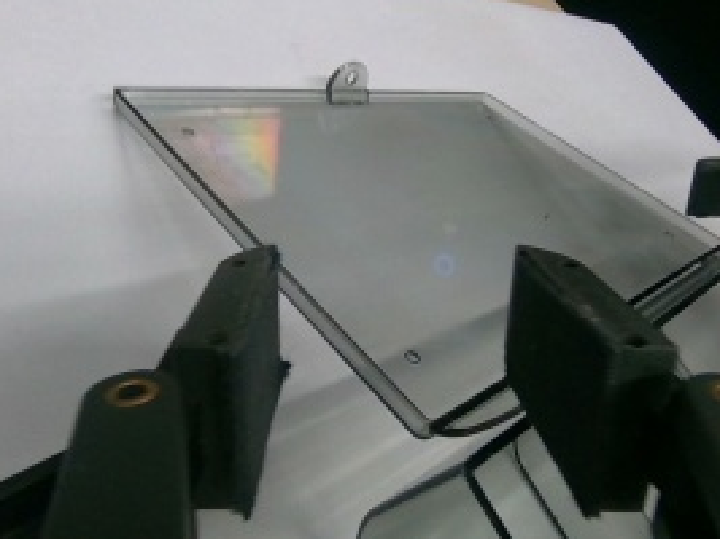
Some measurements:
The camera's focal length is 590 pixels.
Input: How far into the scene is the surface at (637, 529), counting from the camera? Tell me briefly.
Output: The distance between the lens and the surface at (637, 529) is 7.0in.
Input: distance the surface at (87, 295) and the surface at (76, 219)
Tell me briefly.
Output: The surface at (76, 219) lies at a distance from the surface at (87, 295) of about 0.8in.
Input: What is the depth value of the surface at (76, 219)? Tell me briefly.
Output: The camera is separated from the surface at (76, 219) by 5.4in.
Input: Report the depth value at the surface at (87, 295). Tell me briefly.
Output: The camera sees the surface at (87, 295) at a depth of 5.0in.
